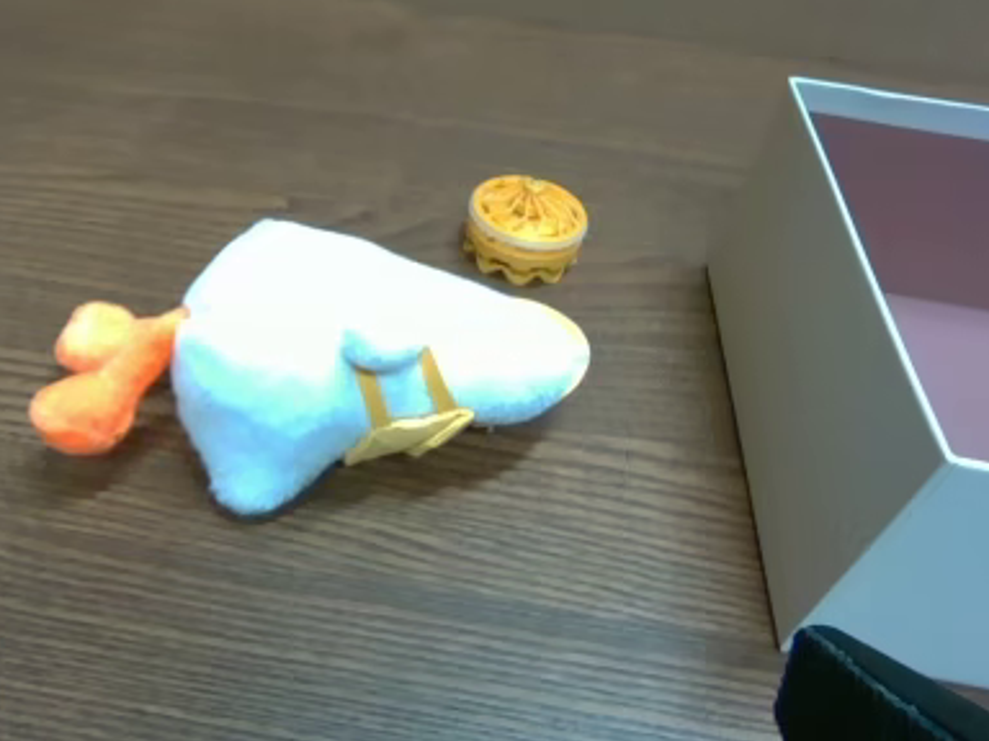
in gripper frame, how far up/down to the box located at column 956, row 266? down 5.1 cm
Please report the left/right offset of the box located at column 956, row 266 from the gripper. right 25.1 cm
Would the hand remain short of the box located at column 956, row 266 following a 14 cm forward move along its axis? yes
